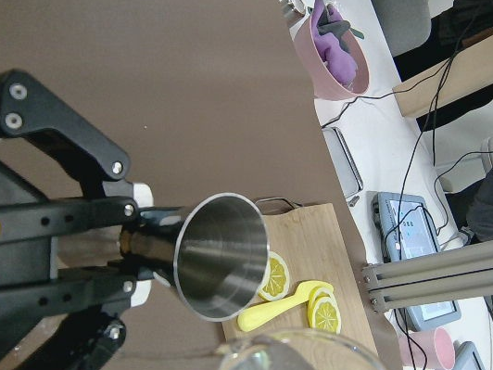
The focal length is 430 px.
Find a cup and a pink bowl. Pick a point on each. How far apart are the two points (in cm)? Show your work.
Cup: pixel (435, 341), depth ≈ 78.0 cm
Pink bowl: pixel (327, 87), depth ≈ 84.2 cm
Gap across the image ≈ 51.0 cm
Depth gap = 84.2 − 78.0 = 6.2 cm
Distance = √(gap across the image² + depth gap²) = √(51.0² + 6.2²) = 51.4 cm
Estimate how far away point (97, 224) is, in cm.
16.5
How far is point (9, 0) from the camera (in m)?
0.407
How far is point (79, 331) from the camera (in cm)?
16.8
